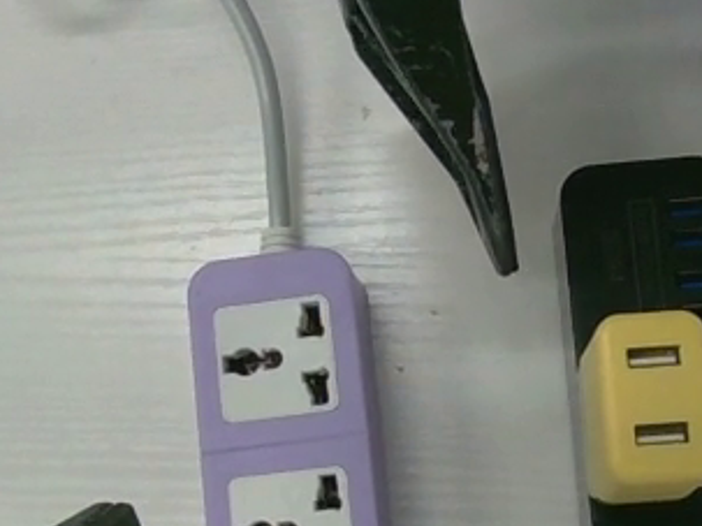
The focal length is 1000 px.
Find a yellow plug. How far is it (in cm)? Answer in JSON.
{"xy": [645, 358], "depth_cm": 23.0}
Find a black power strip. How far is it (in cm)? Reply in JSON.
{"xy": [645, 212], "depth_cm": 28.2}
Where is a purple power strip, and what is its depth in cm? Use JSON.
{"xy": [283, 378], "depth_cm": 28.4}
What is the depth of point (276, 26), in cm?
33.1
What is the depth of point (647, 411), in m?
0.23
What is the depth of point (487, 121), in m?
0.23
